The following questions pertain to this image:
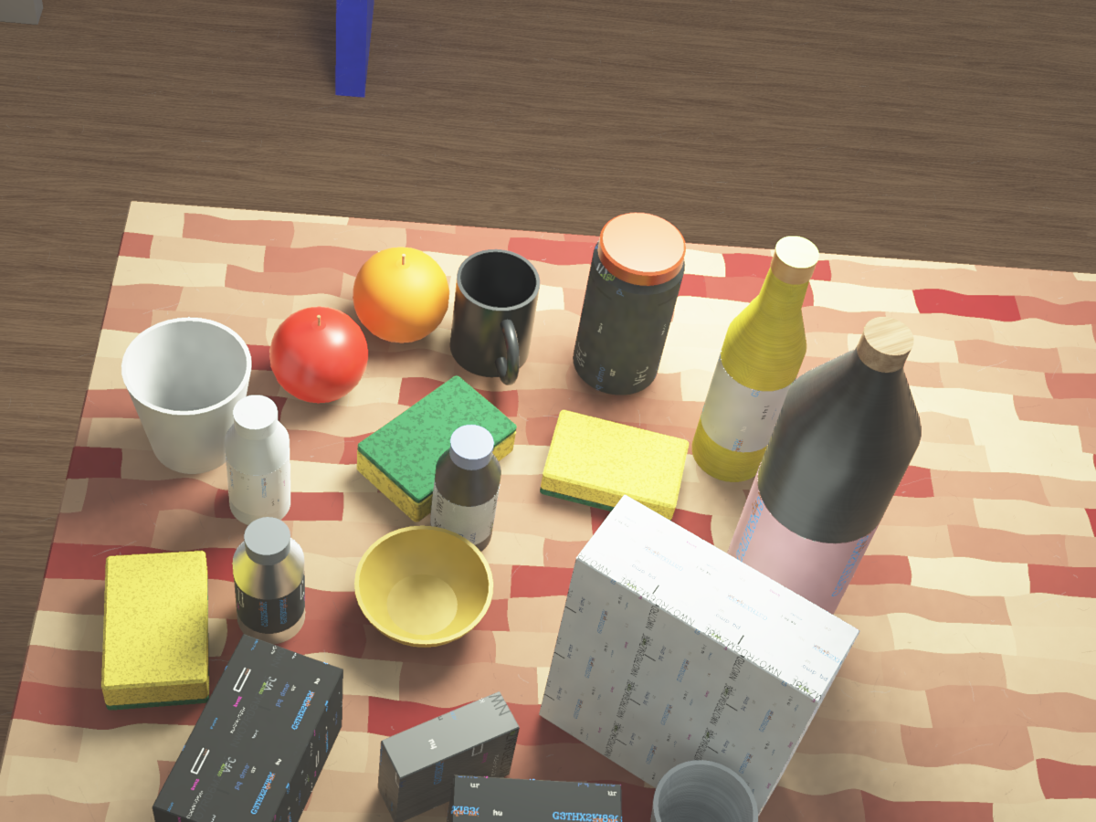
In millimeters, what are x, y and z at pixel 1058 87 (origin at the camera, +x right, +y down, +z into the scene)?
(870, -552, 2607)

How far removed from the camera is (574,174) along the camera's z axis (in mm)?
2332

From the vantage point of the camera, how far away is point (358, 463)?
117.0 cm

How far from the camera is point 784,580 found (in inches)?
40.91

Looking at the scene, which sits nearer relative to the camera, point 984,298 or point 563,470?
point 563,470

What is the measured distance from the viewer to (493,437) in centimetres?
117.5

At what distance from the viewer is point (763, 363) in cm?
110.4

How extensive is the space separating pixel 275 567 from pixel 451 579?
0.501 feet

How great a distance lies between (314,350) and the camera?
1.165m

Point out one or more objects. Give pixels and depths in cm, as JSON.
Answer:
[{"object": "bottle", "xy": [756, 368], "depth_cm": 110.8}, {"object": "cup", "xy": [187, 382], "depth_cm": 117.6}]

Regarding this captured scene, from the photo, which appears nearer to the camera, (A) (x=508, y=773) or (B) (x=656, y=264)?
(A) (x=508, y=773)

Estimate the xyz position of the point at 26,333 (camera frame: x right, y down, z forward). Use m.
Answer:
(-0.689, -0.102, 2.019)

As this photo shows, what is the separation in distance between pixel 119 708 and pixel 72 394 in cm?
101.3

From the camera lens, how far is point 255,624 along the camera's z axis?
3.475ft

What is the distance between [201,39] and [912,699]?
5.714 ft

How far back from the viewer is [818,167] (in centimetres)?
240.7

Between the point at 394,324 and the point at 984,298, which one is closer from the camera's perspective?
the point at 394,324

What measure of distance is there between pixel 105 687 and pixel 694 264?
0.633m
